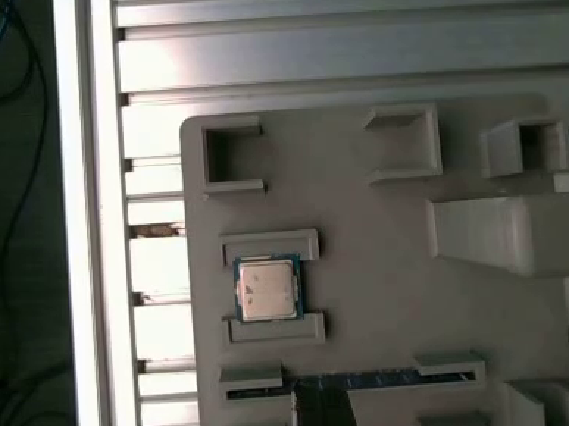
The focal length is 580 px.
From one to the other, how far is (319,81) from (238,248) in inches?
4.35

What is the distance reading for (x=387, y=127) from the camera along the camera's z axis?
33.4cm

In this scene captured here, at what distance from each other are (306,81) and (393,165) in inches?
2.82

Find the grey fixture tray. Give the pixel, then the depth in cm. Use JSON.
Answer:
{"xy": [397, 313], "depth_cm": 33.9}

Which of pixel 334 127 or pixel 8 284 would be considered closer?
pixel 334 127

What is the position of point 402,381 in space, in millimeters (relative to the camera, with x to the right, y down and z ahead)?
(65, 92, 323)

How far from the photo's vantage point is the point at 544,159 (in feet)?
1.045

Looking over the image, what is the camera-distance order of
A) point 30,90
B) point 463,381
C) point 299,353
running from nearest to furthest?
1. point 463,381
2. point 299,353
3. point 30,90

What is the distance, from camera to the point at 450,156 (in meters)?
0.339

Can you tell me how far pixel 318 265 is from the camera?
1.109 feet

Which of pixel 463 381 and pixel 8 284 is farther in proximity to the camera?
pixel 8 284

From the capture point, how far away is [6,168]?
116.4cm

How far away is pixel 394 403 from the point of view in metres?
0.338

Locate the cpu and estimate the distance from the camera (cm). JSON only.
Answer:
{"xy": [265, 288], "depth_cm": 32.5}

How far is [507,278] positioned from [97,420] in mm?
253

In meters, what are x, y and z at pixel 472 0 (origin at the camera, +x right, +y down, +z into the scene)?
(0.114, -0.129, 0.346)

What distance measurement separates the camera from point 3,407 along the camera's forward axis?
1.173 metres

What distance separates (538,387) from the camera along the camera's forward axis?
33.5cm

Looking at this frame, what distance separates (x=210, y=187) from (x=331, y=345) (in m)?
0.118
